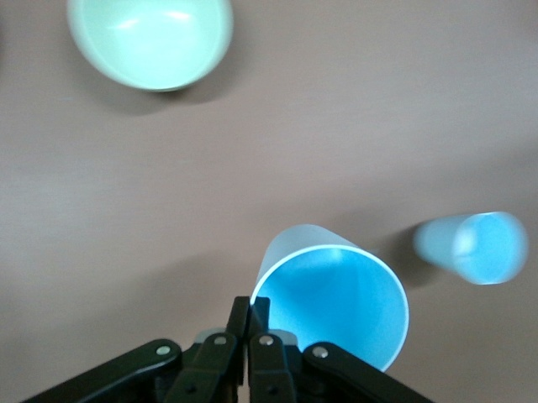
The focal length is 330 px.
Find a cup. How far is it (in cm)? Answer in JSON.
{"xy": [482, 247], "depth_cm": 36.9}
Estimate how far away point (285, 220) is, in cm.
38.3
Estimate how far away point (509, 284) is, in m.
0.446
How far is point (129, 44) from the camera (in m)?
0.334
